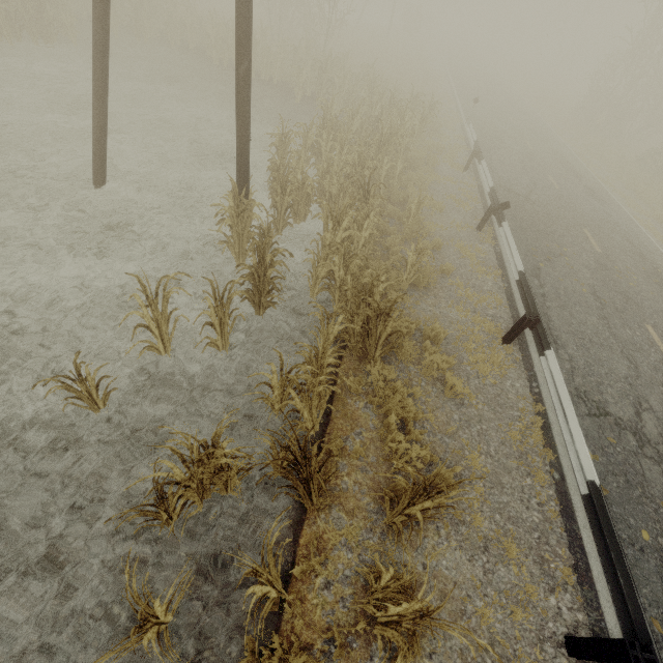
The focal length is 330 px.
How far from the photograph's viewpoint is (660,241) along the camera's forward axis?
1400 cm

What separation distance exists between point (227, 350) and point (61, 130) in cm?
964

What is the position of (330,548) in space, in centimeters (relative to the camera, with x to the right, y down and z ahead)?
(-1, 274, 418)

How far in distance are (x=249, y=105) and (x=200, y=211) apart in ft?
11.0

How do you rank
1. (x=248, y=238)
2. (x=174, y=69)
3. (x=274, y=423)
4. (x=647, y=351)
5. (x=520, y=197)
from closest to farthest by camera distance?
1. (x=274, y=423)
2. (x=248, y=238)
3. (x=647, y=351)
4. (x=520, y=197)
5. (x=174, y=69)

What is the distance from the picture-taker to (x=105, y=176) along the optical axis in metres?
8.09

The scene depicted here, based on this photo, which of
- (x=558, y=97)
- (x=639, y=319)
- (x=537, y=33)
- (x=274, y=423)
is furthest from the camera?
(x=537, y=33)

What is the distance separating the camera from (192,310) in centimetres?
647

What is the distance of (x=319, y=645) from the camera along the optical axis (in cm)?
357

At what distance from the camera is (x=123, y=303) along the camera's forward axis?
20.5ft

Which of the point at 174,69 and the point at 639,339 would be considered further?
the point at 174,69

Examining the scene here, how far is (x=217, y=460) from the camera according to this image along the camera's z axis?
3420 mm

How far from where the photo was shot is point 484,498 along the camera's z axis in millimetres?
4965

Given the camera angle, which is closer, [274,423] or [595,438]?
[274,423]

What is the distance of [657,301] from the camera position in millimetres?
9750

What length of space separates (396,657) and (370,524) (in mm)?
1265

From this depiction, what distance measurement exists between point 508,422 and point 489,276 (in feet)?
14.9

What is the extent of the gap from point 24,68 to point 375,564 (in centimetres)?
1835

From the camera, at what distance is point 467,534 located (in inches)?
181

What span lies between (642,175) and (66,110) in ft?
96.4

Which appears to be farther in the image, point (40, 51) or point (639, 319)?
point (40, 51)

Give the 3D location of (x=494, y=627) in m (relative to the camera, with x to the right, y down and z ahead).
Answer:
(1.95, 3.53, 3.96)

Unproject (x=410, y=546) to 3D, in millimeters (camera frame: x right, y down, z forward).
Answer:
(1034, 2804, 4324)
